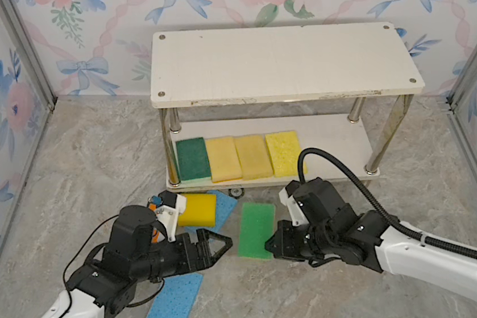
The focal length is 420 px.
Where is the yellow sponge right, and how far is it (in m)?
(225, 164), 0.984 m
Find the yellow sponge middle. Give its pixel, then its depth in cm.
(254, 162), 99.0 cm
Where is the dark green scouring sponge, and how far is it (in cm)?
(191, 155), 99.9 cm
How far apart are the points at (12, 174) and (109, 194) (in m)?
0.271
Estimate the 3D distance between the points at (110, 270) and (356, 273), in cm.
53.4
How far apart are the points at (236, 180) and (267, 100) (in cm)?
27.6
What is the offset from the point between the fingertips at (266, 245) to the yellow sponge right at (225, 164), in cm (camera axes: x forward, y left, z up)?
13.5, 8.3, 15.5
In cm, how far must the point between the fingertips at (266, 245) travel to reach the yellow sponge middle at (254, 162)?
21.2
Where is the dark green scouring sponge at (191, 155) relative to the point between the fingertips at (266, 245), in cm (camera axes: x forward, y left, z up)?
15.0, 16.3, 17.7
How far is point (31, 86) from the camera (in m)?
1.182
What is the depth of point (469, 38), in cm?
111.2
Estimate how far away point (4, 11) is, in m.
1.002
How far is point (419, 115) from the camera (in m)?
1.203
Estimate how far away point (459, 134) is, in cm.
118.1
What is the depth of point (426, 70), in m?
1.196
